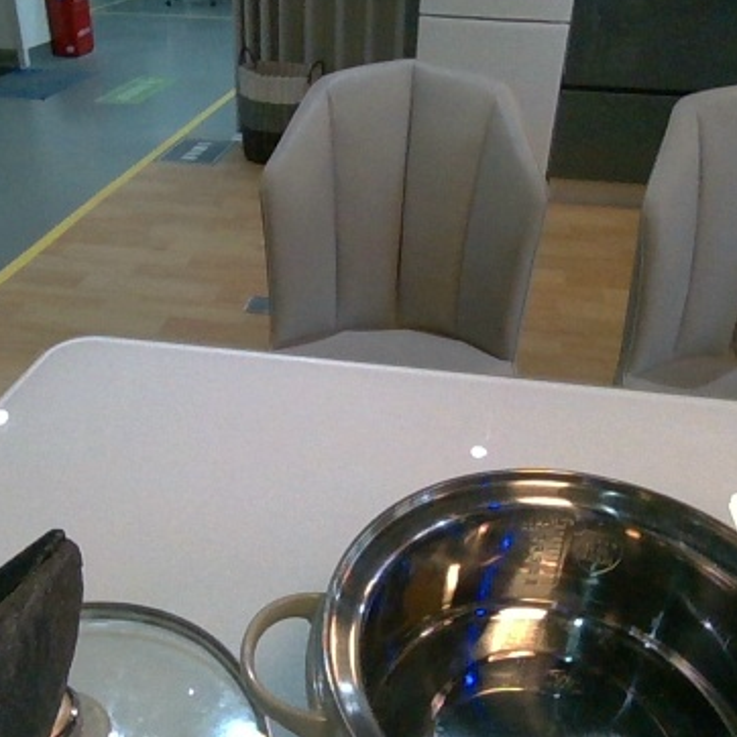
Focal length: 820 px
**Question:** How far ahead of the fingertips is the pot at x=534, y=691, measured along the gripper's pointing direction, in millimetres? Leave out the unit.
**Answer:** 224

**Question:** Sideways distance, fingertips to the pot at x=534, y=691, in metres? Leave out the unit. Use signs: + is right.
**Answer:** 0.100

